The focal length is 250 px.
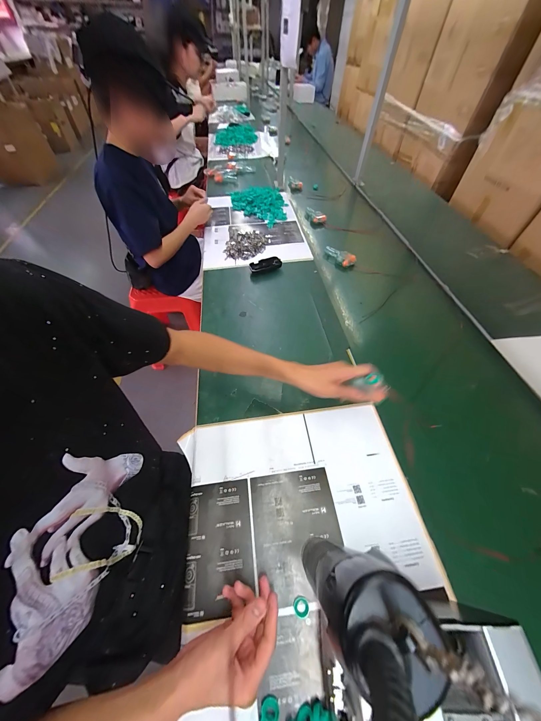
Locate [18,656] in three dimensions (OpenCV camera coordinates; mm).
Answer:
(-228, 267, 222)

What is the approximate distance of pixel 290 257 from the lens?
90.0 centimetres

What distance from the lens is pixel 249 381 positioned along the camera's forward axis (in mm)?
595

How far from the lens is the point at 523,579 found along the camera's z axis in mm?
396

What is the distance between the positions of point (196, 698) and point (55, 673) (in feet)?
0.572

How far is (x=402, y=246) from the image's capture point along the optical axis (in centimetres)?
100.0

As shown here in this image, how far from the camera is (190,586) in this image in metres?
0.375

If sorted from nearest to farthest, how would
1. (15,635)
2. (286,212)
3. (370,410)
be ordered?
(15,635)
(370,410)
(286,212)

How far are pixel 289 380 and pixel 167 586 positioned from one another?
1.334 ft

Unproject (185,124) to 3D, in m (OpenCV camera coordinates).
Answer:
(-0.491, -1.363, 1.418)

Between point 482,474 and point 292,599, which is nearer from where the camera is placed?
point 292,599

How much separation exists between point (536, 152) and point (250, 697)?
179.0 cm

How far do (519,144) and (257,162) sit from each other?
4.160 ft

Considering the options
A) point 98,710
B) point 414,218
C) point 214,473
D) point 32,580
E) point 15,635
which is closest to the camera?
point 15,635

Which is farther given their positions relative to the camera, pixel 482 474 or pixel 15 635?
pixel 482 474

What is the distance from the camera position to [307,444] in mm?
501

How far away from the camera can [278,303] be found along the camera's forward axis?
748 millimetres

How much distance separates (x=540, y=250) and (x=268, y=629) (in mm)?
1615

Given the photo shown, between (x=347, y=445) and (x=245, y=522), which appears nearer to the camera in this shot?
(x=245, y=522)

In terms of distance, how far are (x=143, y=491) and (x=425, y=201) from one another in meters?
1.712

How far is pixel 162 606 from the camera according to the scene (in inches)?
16.12

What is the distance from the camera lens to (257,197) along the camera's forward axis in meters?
1.142

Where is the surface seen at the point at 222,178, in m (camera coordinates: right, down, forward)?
(-0.263, -0.992, 1.342)
